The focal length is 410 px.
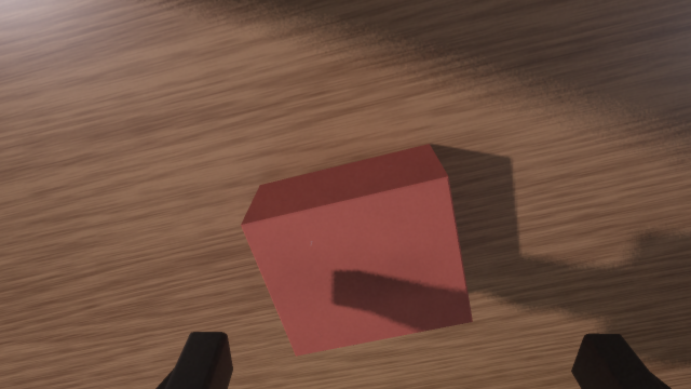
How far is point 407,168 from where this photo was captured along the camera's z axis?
0.129 metres

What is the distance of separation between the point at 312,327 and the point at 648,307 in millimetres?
144

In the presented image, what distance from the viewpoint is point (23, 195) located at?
15.2 cm

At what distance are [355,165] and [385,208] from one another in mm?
28

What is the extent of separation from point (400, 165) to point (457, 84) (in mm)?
33

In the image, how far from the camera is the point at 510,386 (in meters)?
0.194

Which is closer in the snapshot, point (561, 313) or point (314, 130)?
point (314, 130)

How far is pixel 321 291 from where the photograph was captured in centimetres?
13.2

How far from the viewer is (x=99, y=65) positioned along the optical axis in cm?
13.3

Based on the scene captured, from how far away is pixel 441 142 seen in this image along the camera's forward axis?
14.3 cm

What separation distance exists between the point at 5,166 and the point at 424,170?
148mm

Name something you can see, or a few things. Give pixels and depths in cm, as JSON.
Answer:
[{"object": "block", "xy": [361, 251], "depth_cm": 12.6}]

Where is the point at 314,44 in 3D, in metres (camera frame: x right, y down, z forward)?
(-0.010, -0.047, 0.130)

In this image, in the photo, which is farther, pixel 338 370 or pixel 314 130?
pixel 338 370

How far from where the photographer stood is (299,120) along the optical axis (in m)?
0.140

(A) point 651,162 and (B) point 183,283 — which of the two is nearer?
(A) point 651,162

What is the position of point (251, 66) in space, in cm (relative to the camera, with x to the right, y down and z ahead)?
(-3.1, -4.1, 13.3)

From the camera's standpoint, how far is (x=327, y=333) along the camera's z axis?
0.140 m
